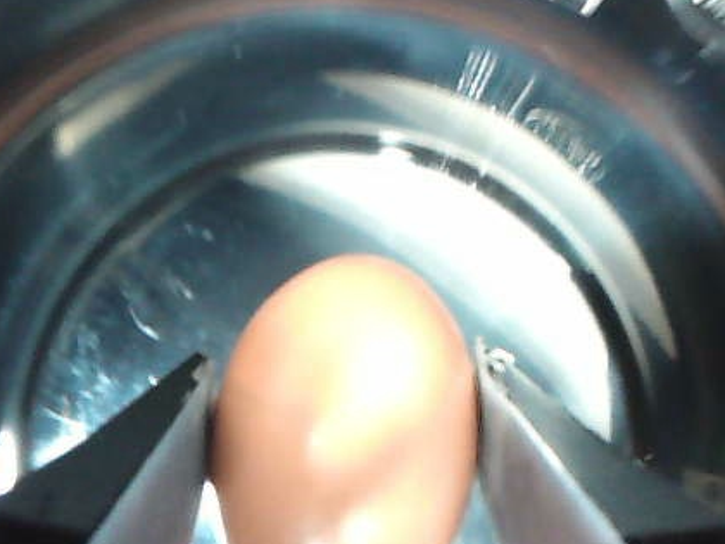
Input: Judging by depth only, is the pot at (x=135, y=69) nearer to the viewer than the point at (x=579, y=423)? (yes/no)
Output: no
